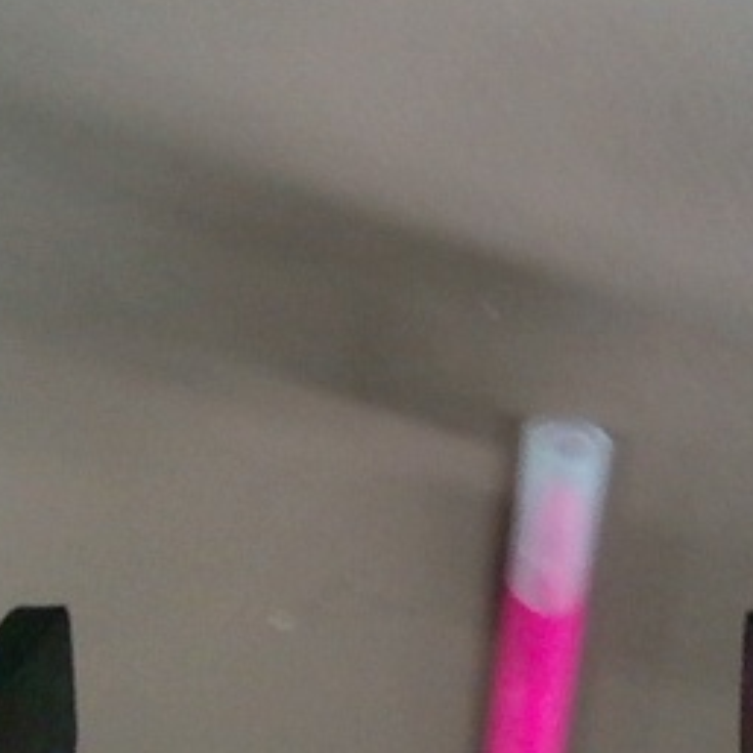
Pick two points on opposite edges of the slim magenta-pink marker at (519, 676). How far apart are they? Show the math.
Actual size ≈ 1.7 cm
Edge pixels: (490, 672), (574, 684)
Apparent size = √((574 - 490)² + (684 - 672)²) = 85 px
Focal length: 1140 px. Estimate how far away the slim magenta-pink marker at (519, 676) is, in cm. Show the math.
Distance = focal length × actual size / apparent size = 1140 × 1.7 / 85 = 22.8 cm
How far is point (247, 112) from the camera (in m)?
0.19
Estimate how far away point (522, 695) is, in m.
0.23
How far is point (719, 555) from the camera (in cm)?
22.4
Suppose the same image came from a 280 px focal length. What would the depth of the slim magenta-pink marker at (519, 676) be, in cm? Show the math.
Distance = focal length × actual size / apparent size = 280 × 1.7 / 85 = 5.6 cm
